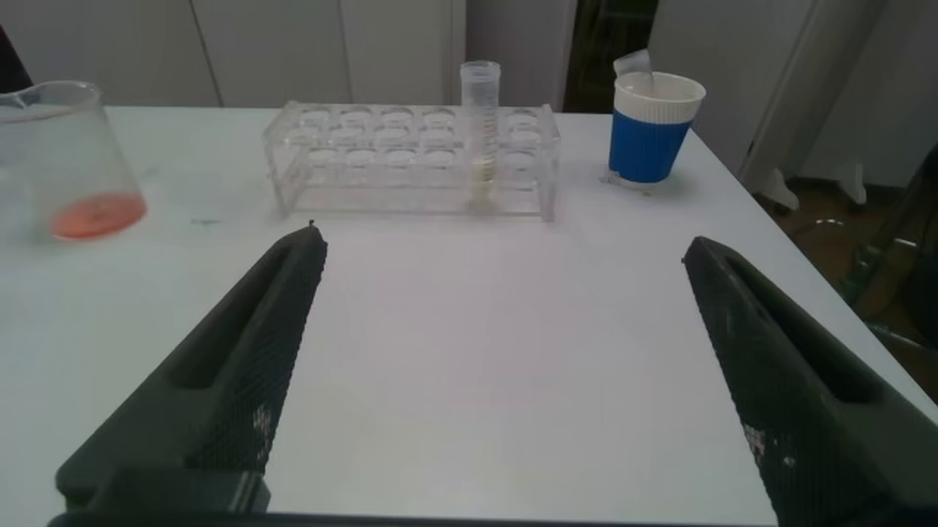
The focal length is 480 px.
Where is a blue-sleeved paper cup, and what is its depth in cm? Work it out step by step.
Pixel: (655, 104)
Opposite edges: (651, 185), (661, 74)
Span in pixels = √((661 - 651)² + (185 - 74)²) = 111 px
Physical span ≈ 10.1 cm
Depth = focal length · physical span / span in pixels = 480 · 10.1 / 111 = 43.7 cm
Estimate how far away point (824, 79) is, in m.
1.515
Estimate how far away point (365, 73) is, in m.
1.270
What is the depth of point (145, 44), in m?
1.228
